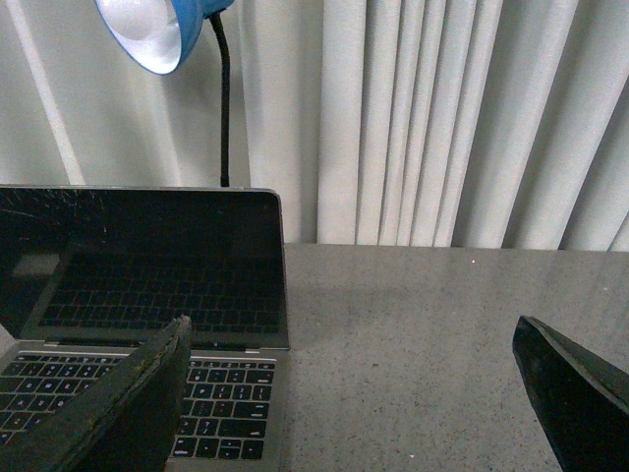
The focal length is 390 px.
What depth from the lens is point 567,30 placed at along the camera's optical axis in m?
0.461

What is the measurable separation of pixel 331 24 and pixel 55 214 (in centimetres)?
36.4

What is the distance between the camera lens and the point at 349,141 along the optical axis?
0.533 m

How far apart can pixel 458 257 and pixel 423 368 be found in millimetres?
247

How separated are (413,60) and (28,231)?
1.454ft

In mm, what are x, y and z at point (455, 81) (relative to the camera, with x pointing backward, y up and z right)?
(-485, 199, 175)

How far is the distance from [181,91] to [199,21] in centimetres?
17.6

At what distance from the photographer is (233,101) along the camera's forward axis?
0.544m

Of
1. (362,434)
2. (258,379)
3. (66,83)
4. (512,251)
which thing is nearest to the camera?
(362,434)

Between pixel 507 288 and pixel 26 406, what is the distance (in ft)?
1.898

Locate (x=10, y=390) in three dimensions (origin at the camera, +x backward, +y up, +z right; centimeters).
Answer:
(-38.4, -14.9, -30.2)

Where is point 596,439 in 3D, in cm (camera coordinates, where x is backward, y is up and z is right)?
(-7.5, -3.8, 5.4)

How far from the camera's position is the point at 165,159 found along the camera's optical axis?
1.927ft

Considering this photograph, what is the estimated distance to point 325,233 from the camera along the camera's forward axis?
0.636 meters

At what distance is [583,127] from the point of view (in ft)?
1.726

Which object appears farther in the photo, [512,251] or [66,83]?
[512,251]

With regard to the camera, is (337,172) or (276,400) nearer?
(276,400)

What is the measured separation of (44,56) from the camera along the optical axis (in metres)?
0.489

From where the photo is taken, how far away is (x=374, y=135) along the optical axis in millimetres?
530

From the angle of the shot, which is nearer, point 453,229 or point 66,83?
point 66,83

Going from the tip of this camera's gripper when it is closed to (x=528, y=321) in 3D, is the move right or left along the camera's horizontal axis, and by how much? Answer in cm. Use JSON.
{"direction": "right", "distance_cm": 4.6}

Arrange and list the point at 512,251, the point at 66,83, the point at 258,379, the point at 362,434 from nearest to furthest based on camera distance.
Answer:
the point at 362,434, the point at 258,379, the point at 66,83, the point at 512,251

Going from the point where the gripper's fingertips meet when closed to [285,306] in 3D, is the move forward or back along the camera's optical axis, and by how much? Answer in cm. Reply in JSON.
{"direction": "forward", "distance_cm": 28.2}

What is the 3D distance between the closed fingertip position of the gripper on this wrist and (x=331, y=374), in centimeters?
33.4

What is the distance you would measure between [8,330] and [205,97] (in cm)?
36.9

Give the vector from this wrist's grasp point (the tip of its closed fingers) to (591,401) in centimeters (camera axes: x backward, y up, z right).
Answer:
(2.5, -0.9, 4.6)

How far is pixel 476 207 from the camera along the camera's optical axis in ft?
2.057
